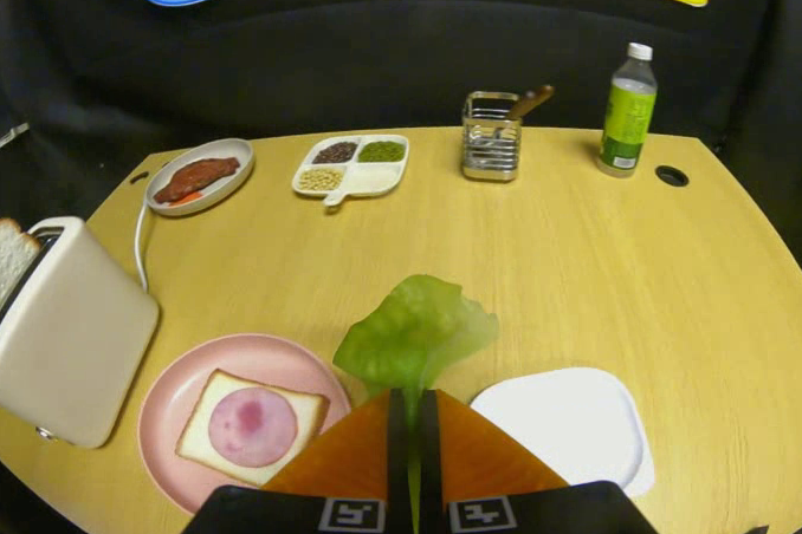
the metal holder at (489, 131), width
Probably around 7.5 centimeters.
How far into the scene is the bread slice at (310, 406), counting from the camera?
27.1 centimeters, roughly.
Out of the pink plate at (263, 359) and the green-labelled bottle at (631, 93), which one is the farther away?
The green-labelled bottle.
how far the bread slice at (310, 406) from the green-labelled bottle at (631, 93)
Just about 52.1 centimeters.
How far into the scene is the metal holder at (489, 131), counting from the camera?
The camera is 46.8 centimeters from the metal holder at (489, 131).
